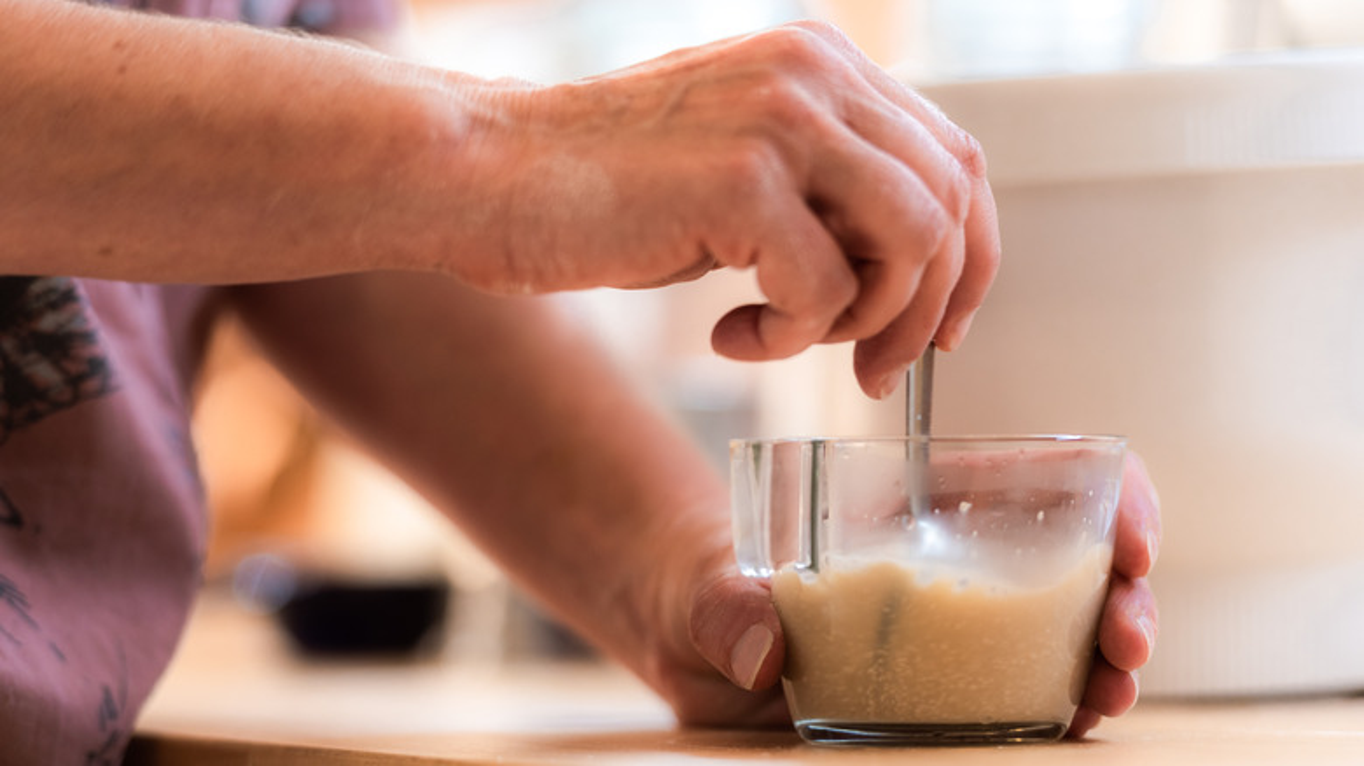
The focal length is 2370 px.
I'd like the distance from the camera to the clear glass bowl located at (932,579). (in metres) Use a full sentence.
Measured from the camera, the clear glass bowl located at (932,579) is 0.520 metres away.
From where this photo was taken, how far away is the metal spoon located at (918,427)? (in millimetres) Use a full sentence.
The distance from the camera to the metal spoon located at (918,427) is 566 millimetres.
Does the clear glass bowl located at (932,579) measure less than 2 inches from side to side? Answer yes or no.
No
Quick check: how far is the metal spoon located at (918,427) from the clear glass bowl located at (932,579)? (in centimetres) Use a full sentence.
A string stretched from the metal spoon located at (918,427) to the clear glass bowl located at (932,579) would measure 5.7 centimetres.
